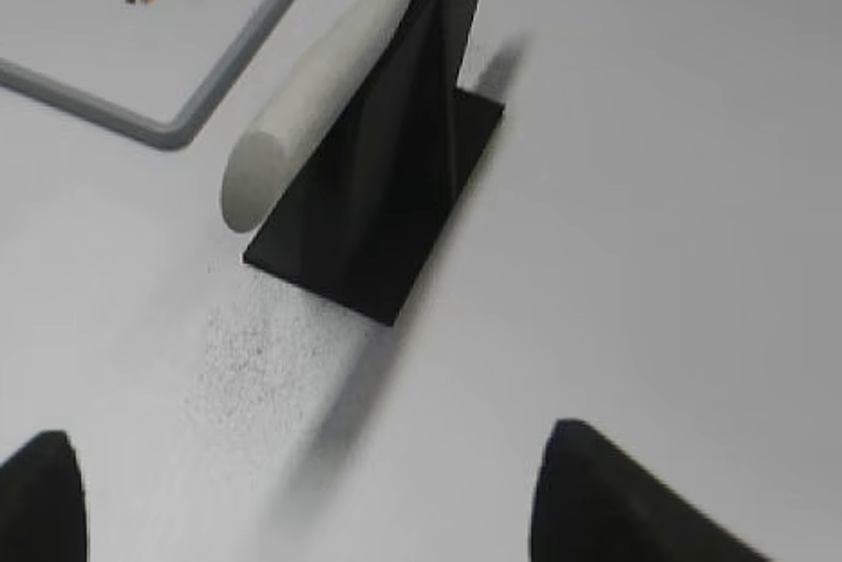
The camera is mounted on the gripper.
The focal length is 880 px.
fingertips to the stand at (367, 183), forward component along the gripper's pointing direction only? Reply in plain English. Only counting the approach direction, the stand at (367, 183) is forward of the fingertip plane by 25.6 centimeters.
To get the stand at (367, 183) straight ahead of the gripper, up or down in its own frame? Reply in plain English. In gripper coordinates, pointing straight at the stand at (367, 183) requires the gripper to move down.
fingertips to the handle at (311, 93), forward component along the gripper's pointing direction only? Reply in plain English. Only counting the approach direction, the handle at (311, 93) is forward of the fingertip plane by 17.3 centimeters.
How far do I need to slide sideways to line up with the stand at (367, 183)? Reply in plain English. The arm's lateral step to align the jaws with the stand at (367, 183) is 2.6 centimeters right.
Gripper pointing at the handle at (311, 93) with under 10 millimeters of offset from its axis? Nope.
